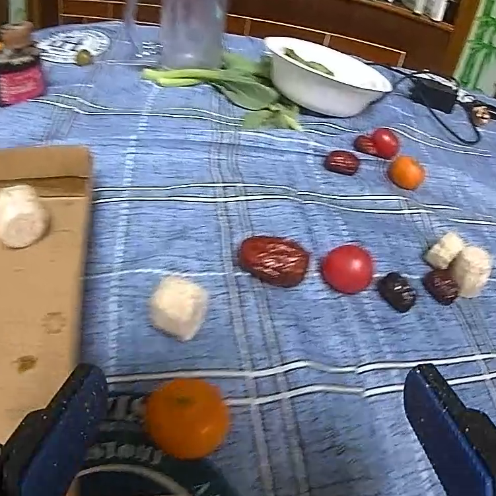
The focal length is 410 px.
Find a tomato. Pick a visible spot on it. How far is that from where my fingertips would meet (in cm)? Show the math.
Where the fingertips would meet: pixel (255, 360), depth ≈ 13.1 cm
Tomato: pixel (348, 269), depth ≈ 23.8 cm
Forward = object depth - fingertip depth = 23.8 - 13.1 = 10.7 cm
Right of the fingertips ≈ 5.5 cm
Down from the fingertips ≈ -2.6 cm
Straight-line distance = √(forward² + right² + down²) = √(10.7² + 5.5² + (-2.6)²) = 12.3 cm
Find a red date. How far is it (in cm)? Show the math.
Pixel: (273, 261)
Opposite edges: (238, 252), (309, 268)
Apparent size = √((309 - 238)² + (268 - 252)²) = 73 px
Real size ≈ 4.3 cm
Depth = focal length · real size / apparent size = 410 · 4.3 / 73 = 24.2 cm
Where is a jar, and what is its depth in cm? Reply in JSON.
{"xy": [18, 74], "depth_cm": 33.2}
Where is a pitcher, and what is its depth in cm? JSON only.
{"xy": [193, 15], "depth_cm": 39.1}
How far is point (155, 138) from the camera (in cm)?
33.8
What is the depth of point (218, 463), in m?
0.164
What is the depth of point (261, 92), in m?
0.409
